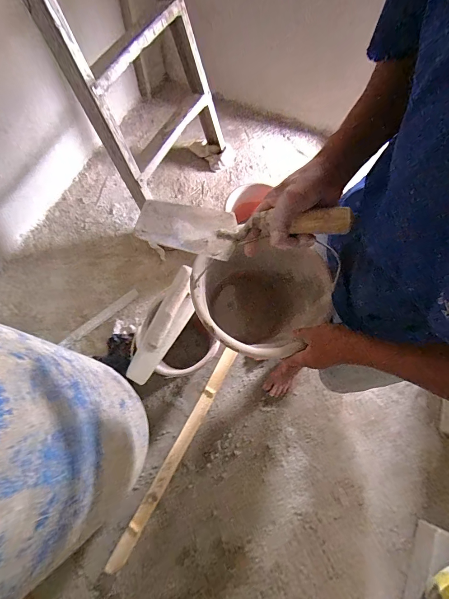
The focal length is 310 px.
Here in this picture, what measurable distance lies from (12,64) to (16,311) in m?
0.81

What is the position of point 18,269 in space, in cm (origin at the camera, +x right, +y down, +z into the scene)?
(-84.2, -12.3, 127.3)

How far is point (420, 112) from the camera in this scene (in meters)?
0.37

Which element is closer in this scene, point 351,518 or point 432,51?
point 432,51

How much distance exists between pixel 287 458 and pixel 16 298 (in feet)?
3.88

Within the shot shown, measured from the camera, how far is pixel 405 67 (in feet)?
1.13

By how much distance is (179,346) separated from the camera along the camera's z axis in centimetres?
113.5

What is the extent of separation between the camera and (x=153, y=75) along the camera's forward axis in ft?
5.07

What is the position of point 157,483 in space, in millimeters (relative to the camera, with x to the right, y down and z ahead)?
(-223, 612, 1038)

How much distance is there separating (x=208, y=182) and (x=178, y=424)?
1076 mm

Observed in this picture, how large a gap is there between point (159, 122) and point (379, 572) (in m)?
2.05

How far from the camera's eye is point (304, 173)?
0.39 m

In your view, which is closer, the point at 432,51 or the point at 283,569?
the point at 432,51

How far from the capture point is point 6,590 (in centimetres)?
37.7

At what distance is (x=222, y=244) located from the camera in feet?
1.46

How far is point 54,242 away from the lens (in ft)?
4.40

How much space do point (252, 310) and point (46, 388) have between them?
15.58 inches

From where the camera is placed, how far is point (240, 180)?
1.50 meters

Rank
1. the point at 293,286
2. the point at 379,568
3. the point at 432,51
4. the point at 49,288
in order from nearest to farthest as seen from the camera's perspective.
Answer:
the point at 432,51 → the point at 293,286 → the point at 379,568 → the point at 49,288

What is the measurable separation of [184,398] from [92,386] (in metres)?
0.56

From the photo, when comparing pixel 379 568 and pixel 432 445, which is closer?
pixel 379 568

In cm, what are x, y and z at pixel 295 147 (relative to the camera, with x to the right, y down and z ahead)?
(36.1, -76.8, 158.1)

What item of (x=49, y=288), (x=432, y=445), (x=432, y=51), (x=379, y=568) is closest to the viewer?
(x=432, y=51)
